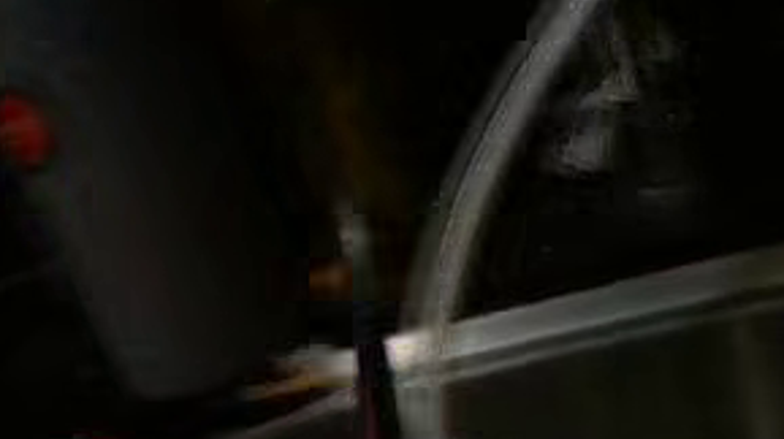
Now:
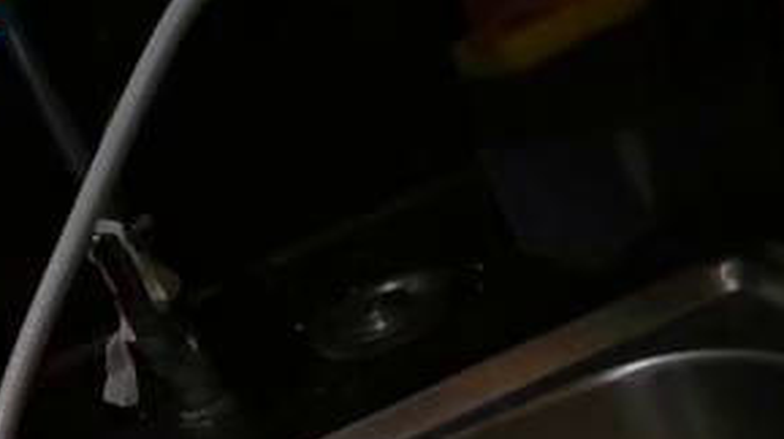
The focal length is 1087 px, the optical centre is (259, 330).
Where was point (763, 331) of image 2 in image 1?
out of view
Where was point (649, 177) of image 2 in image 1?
out of view
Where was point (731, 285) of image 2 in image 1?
out of view
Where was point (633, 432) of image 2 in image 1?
out of view
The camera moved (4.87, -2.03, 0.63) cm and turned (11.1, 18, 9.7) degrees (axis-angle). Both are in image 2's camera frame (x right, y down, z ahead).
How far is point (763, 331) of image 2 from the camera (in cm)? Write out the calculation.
In image 1: out of view, so can't triangulate
Depth by eye ~ 43.1 cm
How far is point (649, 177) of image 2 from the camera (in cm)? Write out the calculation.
In image 1: out of view, so can't triangulate
Depth by eye ~ 49.4 cm
